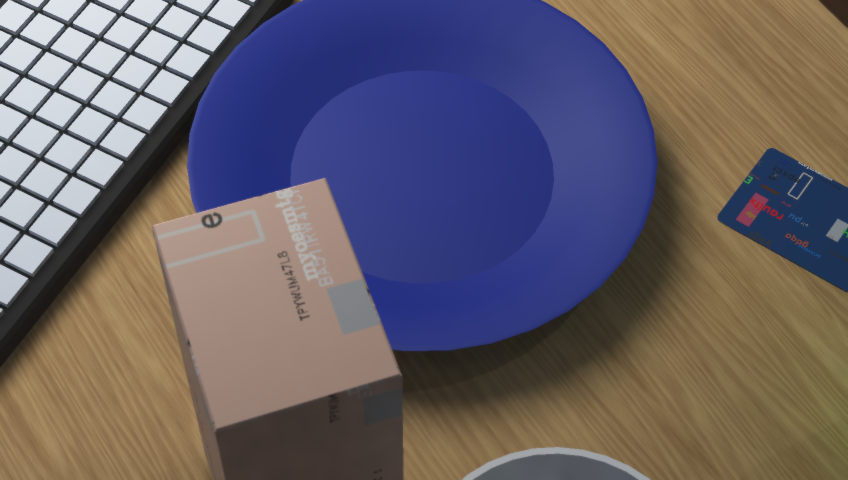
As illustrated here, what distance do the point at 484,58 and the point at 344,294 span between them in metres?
0.31

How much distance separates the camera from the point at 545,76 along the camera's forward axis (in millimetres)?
834

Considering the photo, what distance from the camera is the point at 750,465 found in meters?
0.73

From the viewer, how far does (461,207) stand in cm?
79.7

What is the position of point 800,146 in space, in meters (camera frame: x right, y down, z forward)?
(0.187, -0.047, 0.823)

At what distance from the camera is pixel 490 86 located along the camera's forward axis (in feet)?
2.75

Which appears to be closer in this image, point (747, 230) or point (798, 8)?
point (747, 230)

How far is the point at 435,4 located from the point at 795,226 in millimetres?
215

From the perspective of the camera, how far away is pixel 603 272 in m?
0.75

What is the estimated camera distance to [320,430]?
0.56 m

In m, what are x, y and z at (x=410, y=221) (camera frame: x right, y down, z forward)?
(-0.006, -0.009, 0.792)

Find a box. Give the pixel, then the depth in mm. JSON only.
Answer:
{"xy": [282, 341], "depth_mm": 552}

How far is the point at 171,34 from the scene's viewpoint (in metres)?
0.84

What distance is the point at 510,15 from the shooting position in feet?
2.77

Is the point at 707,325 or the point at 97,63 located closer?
the point at 707,325

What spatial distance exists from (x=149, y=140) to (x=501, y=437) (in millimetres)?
228

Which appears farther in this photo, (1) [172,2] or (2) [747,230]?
(1) [172,2]

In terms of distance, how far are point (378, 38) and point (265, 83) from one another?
6.5cm
